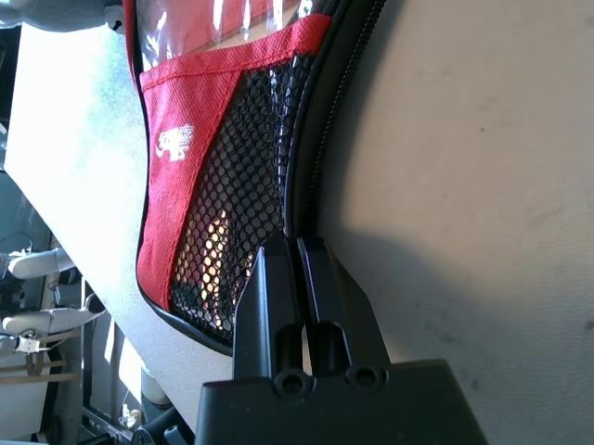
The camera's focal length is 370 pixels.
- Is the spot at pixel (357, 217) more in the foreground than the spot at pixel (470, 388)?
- No.
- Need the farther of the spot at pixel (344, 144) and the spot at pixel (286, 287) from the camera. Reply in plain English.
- The spot at pixel (344, 144) lies farther out.
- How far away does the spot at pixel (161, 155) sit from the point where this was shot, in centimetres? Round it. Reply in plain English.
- I'd estimate 19 cm.
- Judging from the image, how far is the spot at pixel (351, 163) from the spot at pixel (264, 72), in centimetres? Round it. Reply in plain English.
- Approximately 5 cm.
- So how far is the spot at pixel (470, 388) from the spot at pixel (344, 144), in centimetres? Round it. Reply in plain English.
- Around 9 cm, point to point.
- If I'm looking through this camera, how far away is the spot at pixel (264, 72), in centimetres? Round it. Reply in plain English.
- Maybe 14 cm.
